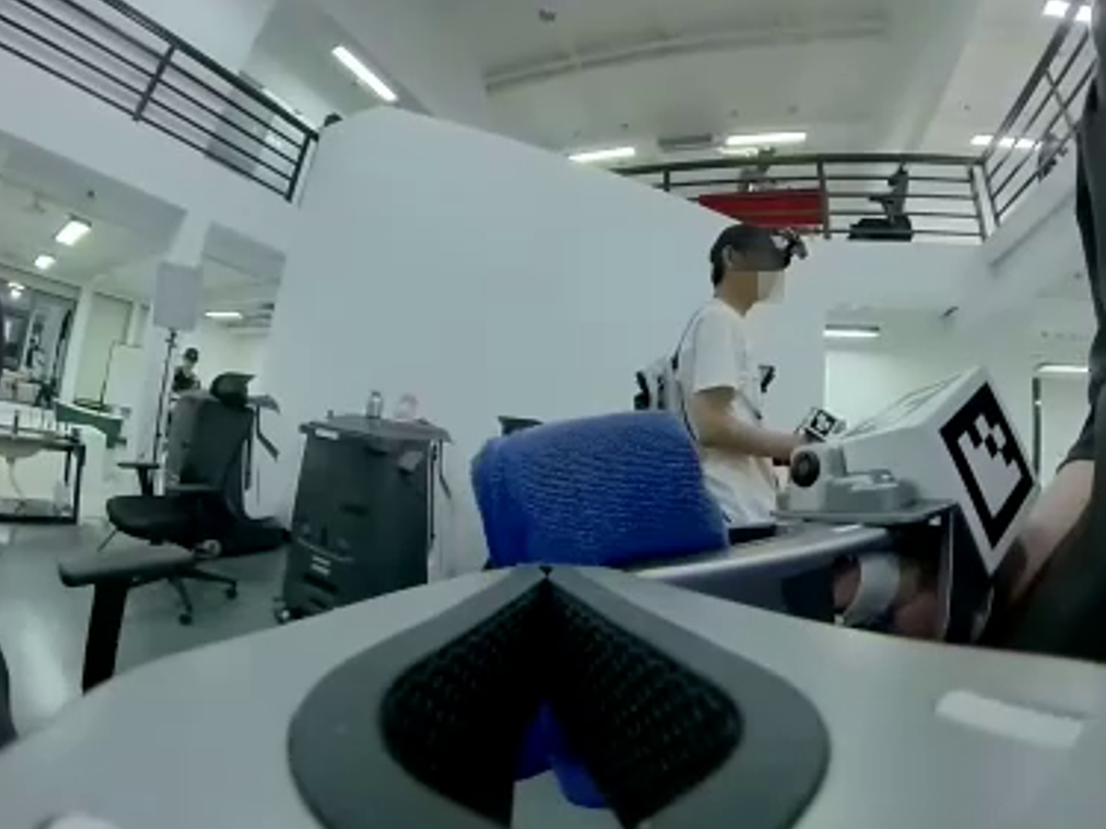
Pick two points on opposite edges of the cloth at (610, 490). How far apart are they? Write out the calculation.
Real size ≈ 8.1 cm
Edges: (479, 508), (704, 478)
Size in the image = √((704 - 479)² + (508 - 478)²) = 227 px
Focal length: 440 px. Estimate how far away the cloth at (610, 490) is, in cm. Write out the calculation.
Distance = focal length × real size / size in the image = 440 × 8.1 / 227 = 15.7 cm
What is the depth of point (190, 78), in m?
2.675
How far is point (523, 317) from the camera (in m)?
2.463
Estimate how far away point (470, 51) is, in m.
5.530
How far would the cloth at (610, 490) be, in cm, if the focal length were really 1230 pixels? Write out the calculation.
Distance = focal length × real size / size in the image = 1230 × 8.1 / 227 = 43.9 cm
